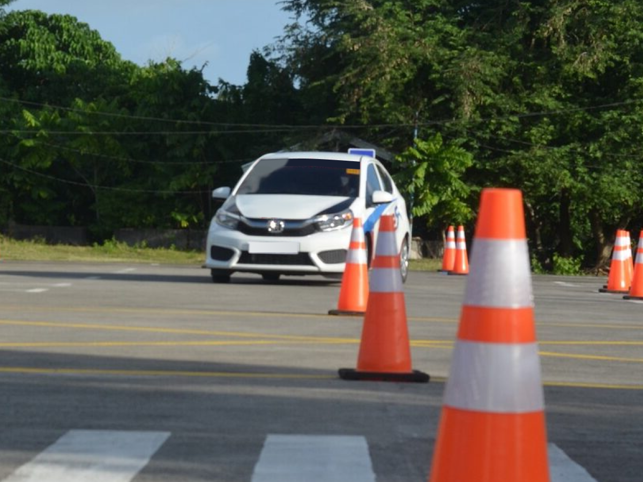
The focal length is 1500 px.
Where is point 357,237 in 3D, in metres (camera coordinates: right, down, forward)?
(0.31, -0.03, 12.99)

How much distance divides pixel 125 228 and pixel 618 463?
168ft

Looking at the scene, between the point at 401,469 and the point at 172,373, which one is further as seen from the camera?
the point at 172,373

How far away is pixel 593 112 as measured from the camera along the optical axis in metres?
45.7

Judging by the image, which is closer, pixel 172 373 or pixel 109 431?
pixel 109 431

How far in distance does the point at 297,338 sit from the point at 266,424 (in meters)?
4.54

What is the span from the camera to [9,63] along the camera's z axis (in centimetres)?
6530

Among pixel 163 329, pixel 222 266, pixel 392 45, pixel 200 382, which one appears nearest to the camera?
pixel 200 382

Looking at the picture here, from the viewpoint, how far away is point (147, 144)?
55.9m

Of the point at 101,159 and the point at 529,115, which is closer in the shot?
the point at 529,115

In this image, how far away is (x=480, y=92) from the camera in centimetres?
4474

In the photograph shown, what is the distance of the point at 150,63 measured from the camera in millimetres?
67424

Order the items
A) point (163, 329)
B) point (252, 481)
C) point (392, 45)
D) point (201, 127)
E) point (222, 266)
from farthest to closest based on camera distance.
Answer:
point (201, 127), point (392, 45), point (222, 266), point (163, 329), point (252, 481)

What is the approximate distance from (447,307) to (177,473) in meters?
10.3

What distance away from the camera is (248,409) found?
22.7 feet

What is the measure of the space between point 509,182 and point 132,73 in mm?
21770

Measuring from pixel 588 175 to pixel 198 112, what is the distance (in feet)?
54.8

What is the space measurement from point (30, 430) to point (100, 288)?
11160 millimetres

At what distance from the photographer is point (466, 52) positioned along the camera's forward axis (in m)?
44.8

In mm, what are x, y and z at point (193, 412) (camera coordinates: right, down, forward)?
(-581, 779, 6815)

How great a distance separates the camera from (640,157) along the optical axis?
4382 cm

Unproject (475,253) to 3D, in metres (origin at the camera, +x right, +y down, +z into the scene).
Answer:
(0.44, 0.03, 4.34)

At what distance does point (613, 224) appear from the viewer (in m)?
48.8
